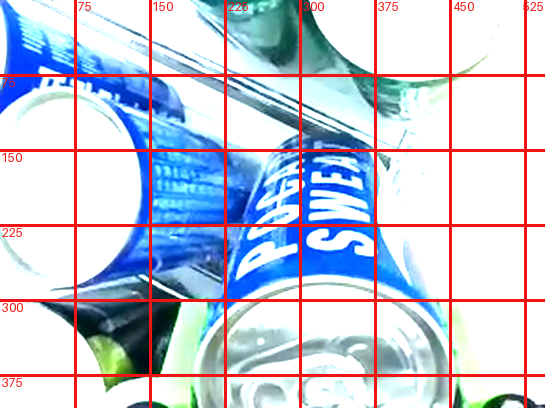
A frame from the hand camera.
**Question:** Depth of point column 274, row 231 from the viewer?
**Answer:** 0.139 m.

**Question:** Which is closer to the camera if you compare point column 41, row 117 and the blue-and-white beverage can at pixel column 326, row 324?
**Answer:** The blue-and-white beverage can at pixel column 326, row 324.

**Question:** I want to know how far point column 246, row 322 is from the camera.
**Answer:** 0.116 m.

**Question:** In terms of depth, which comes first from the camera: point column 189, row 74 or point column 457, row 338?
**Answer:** Point column 457, row 338.

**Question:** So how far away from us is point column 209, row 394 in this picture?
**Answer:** 0.121 m.

